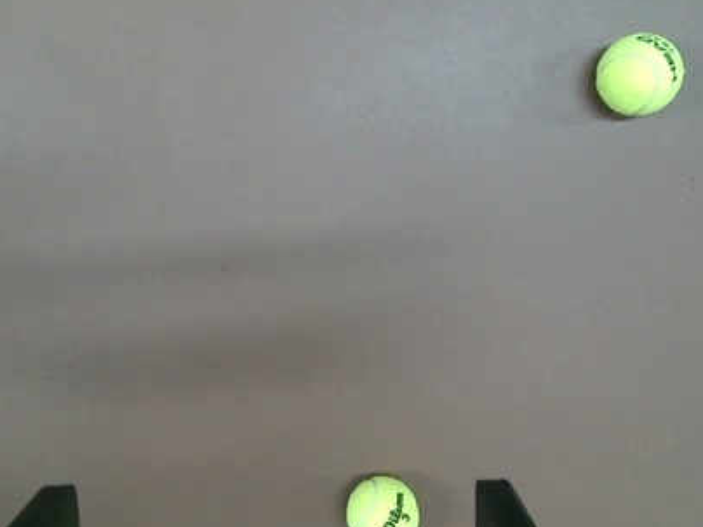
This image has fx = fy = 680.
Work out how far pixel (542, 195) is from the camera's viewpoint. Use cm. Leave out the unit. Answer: 62.2
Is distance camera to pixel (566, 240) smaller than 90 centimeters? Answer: yes
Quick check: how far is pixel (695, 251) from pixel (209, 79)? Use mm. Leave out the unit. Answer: 473
